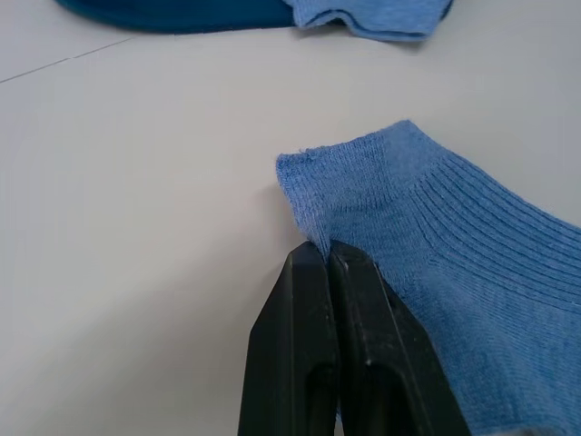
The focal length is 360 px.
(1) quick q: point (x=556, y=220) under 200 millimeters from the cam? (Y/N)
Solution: Y
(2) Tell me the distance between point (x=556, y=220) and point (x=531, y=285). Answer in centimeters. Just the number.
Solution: 2.4
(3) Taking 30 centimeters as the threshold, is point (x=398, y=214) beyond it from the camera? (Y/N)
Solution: N
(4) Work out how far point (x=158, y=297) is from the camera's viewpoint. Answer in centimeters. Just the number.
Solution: 10.1
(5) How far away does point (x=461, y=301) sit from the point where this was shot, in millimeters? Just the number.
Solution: 96
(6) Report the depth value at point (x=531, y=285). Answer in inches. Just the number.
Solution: 4.1
